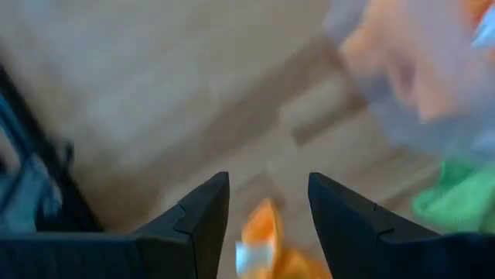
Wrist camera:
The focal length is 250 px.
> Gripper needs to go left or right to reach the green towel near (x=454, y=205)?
Right
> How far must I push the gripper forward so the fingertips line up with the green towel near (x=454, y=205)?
0.090 meters
